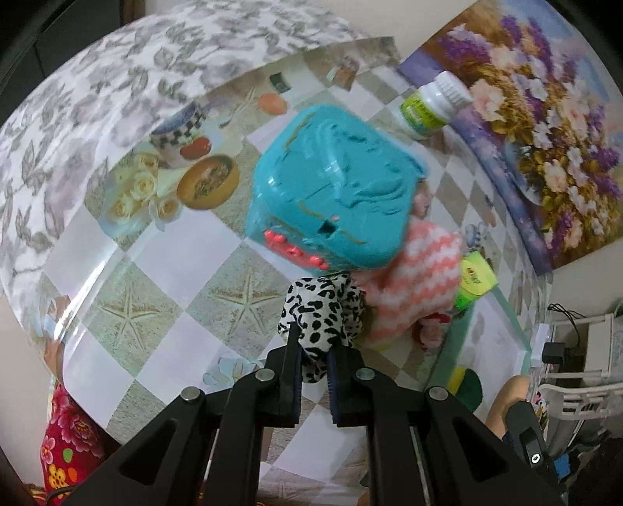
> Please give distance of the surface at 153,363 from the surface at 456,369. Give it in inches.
11.4 in
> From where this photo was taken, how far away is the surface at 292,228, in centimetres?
10.4 cm
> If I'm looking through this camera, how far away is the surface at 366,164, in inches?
4.3 in
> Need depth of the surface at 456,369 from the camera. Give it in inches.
8.3 in
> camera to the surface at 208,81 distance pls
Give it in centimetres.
17.5 cm
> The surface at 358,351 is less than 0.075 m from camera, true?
No
